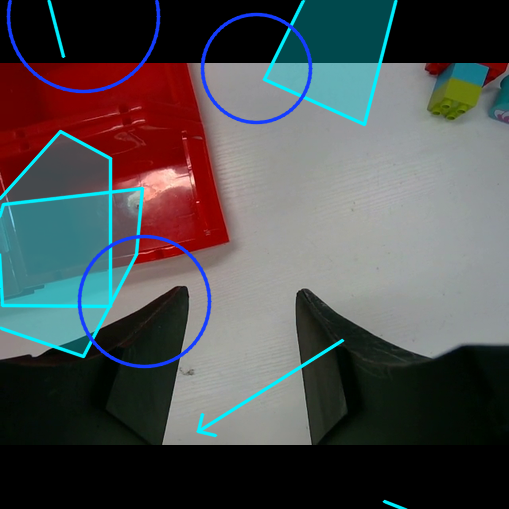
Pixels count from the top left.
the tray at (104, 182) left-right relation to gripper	Left.
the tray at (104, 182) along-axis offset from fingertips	186 millimetres.
